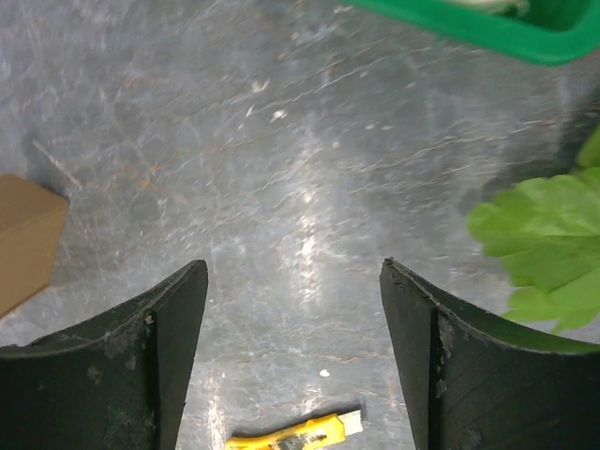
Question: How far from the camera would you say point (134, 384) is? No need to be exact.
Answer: About 8 cm.

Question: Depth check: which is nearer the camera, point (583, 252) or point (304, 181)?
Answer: Point (583, 252).

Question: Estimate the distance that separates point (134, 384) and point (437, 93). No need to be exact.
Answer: About 22 cm.

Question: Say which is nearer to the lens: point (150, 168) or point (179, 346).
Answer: Point (179, 346).

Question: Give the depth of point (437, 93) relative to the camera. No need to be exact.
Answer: About 22 cm.

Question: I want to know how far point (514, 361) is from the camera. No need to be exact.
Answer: About 6 cm.

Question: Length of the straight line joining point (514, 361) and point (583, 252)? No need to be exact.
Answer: About 16 cm.

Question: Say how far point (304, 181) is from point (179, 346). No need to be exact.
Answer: About 17 cm.

